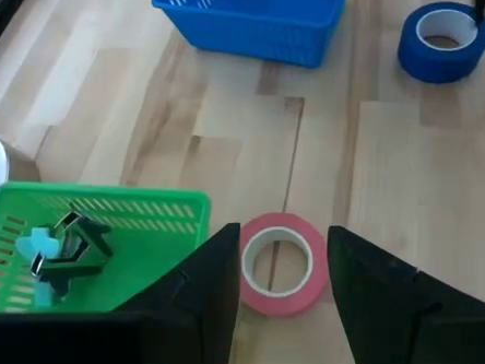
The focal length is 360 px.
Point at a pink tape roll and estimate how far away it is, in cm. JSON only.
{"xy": [274, 227], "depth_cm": 22.2}
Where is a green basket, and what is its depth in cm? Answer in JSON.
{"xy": [157, 219], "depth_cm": 23.6}
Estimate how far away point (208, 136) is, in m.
0.29
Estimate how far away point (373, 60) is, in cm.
29.3
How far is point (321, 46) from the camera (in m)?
0.27
